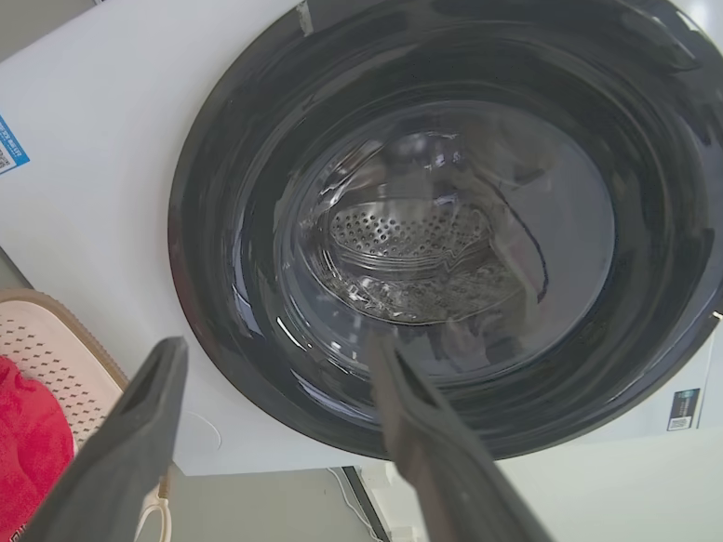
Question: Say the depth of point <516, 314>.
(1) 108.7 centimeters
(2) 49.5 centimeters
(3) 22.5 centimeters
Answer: 2

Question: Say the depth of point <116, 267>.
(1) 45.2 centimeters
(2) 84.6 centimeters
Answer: 1

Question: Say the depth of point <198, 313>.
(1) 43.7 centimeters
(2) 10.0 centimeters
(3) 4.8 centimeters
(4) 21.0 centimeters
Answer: 1

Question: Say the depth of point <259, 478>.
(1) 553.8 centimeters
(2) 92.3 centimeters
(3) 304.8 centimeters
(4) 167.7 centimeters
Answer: 2

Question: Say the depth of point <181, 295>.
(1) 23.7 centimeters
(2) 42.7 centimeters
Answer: 2

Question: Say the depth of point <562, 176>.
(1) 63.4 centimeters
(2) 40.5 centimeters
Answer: 2

